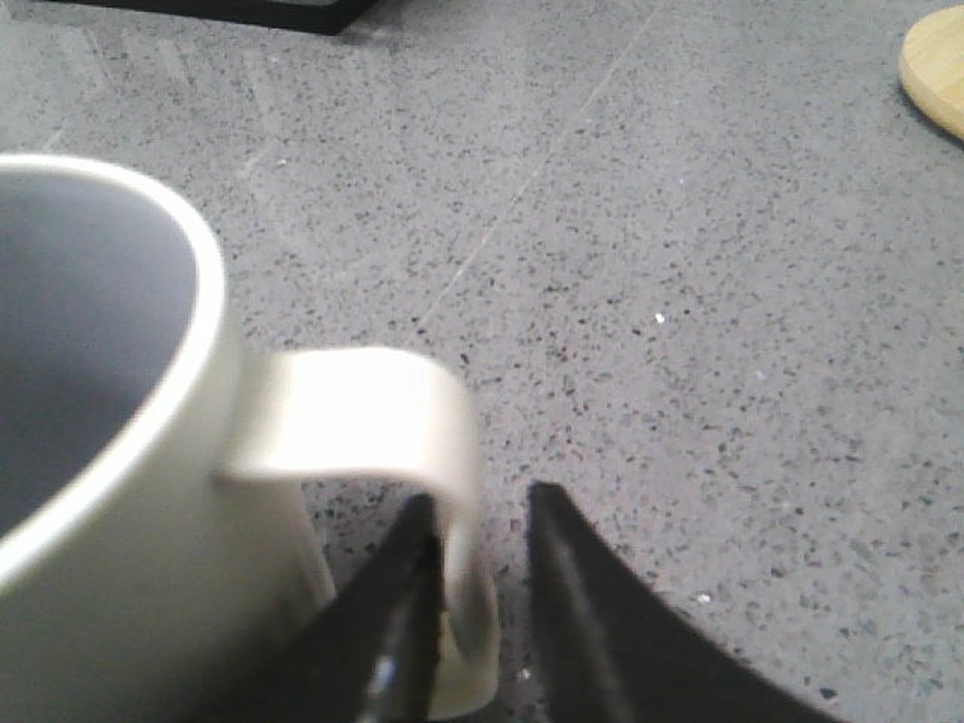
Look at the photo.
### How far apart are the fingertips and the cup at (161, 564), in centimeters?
6.8cm in a straight line.

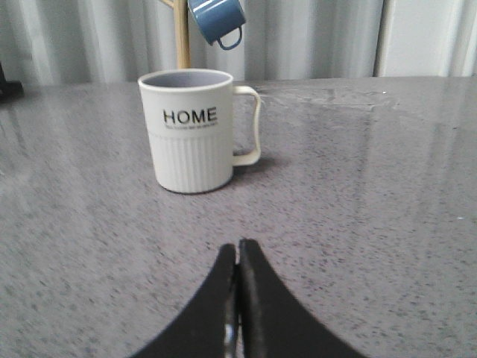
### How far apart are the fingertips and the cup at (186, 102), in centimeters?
19.3cm in a straight line.

